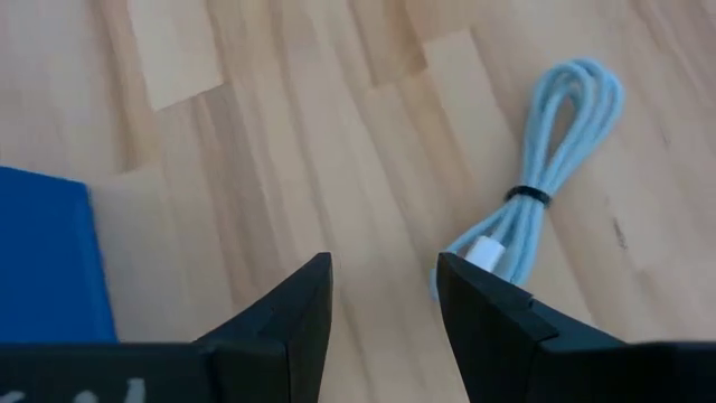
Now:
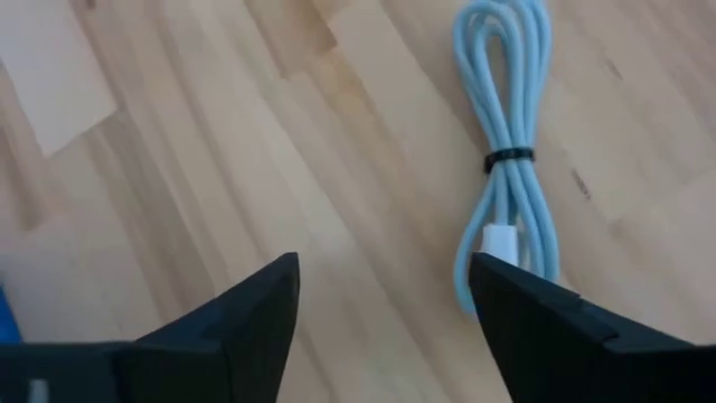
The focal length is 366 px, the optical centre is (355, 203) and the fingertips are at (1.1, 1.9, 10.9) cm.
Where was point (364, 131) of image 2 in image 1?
[436, 148]
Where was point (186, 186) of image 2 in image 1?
[271, 164]
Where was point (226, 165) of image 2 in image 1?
[310, 153]
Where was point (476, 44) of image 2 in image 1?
[550, 99]
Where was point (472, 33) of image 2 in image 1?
[553, 89]
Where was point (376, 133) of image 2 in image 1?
[446, 153]
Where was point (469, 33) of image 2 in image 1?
[551, 88]
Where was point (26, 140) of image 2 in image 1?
[137, 93]
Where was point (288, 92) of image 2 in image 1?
[376, 100]
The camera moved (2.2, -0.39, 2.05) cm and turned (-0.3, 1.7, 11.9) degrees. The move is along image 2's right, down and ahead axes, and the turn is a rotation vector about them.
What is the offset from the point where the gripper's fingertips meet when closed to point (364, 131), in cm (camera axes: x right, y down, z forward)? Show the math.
In image 1: (436, 148)
Lens distortion: small
Corrected for the turn = (436, 148) rotated by (0.3, -1.7, -11.9) degrees = (412, 132)
Shift in x = 412 - 364 = 48 px
Pixels from centre = 412 - 355 = 57 px
Depth = (focal length * move right - pixels from centre * move ahead) / shift = (366 * 2.2 - 57 * 2.05) / 48 = (805.2 - 116.85) / 48 = 688.35 / 48 = 14.3 cm
Right of the camera = (x - centre x) * depth / focal length = (364 - 355) * 14.3 / 366 = 0.4 cm
Down from the camera = (y - centre y) * depth / focal length = (131 - 203) * 14.3 / 366 = -2.8 cm
From the fingertips = (right, down, depth) - fingertips = (0.4, -2.8, 14.3) - (1.1, 1.9, 10.9) = (-0.7, -4.7, 3.4) cm
Between the fingers? no
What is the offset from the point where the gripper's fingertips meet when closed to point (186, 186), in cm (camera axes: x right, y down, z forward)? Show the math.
In image 1: (271, 164)
Lens distortion: small
Corrected for the turn = (271, 164) rotated by (0.3, -1.7, -11.9) degrees = (253, 181)
Shift in x = 253 - 186 = 67 px
Pixels from centre = 253 - 355 = -102 px
Depth = (focal length * move right - pixels from centre * move ahead) / shift = (366 * 2.2 - (-102) * 2.05) / 67 = (805.2 - (-209.1)) / 67 = 1014.3 / 67 = 15.1 cm
Right of the camera = (x - centre x) * depth / focal length = (186 - 355) * 15.1 / 366 = -7.0 cm
Down from the camera = (y - centre y) * depth / focal length = (186 - 203) * 15.1 / 366 = -0.7 cm
From the fingertips = (right, down, depth) - fingertips = (-7.0, -0.7, 15.1) - (1.1, 1.9, 10.9) = (-8.1, -2.6, 4.2) cm
Between the fingers? no
